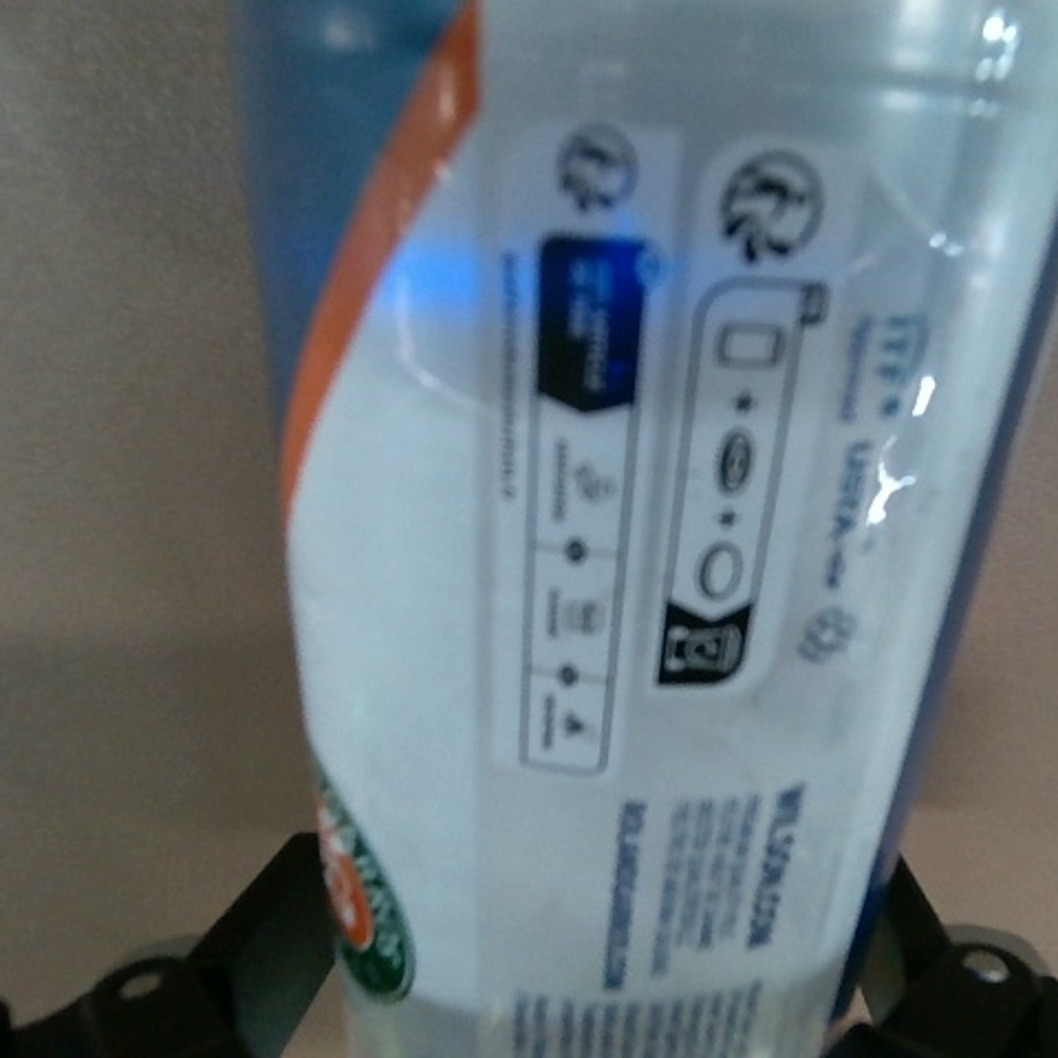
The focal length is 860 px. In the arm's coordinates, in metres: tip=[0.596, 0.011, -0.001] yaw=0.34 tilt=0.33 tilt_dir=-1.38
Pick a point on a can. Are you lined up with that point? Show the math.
Can: at (664, 510)
Spot straight below the gripper: (592, 842)
Offset right in the picture ~ 0.014 m
Offset up in the picture ~ 0.095 m
Picture right, in the arm's axes = (cos(yaw), sin(yaw)) = (cos(0.34), sin(0.34)) = (0.943, 0.333)
Picture up, in the arm's axes = (-sin(yaw), cos(yaw)) = (-0.333, 0.943)
Move = offset right * picture right + offset up * picture up = 0.014 * (0.943, 0.333) + 0.095 * (-0.333, 0.943) = (-0.018, 0.094) m
Target = tip + move = (0.596, 0.011) + (-0.018, 0.094) = (0.578, 0.105) m
Length of the move = sqrt((-0.018)**2 + 0.094**2) = 0.096 m
Lined up (within 0.02 m)? 0.096 >= 0.02, so no
